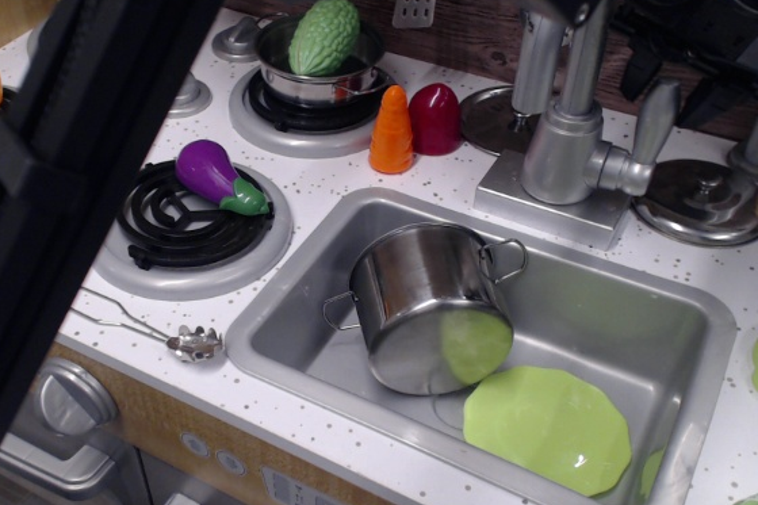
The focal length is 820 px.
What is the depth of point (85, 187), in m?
0.158
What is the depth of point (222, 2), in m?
0.155
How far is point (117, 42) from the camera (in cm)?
14.6
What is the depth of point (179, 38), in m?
0.154
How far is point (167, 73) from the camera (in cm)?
15.6
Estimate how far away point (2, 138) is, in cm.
16.0
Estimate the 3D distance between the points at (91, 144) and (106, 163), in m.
0.005
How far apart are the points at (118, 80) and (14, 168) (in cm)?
2.7
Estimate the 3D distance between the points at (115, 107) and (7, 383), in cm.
6.3
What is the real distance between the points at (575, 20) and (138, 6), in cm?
8.5
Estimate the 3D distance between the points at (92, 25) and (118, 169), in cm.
2.7
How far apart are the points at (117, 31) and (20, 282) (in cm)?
5.2
